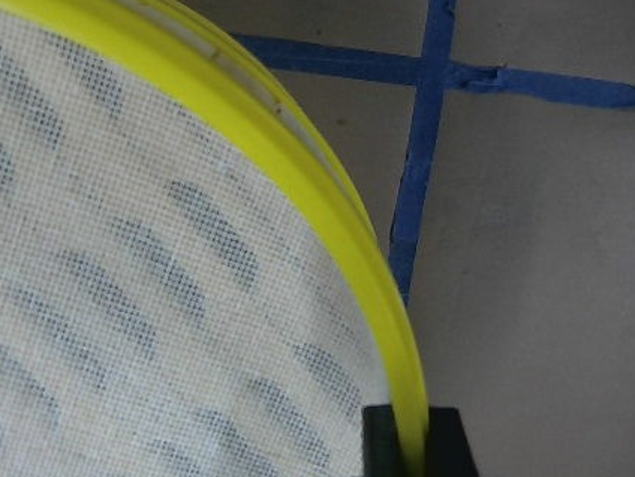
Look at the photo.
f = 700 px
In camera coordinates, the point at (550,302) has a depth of 26.8 centimetres.
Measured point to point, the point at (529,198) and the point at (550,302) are 4.3 centimetres apart.
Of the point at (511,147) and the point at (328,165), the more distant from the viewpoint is the point at (511,147).
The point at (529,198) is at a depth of 25.4 centimetres.
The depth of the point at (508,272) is 26.3 centimetres.
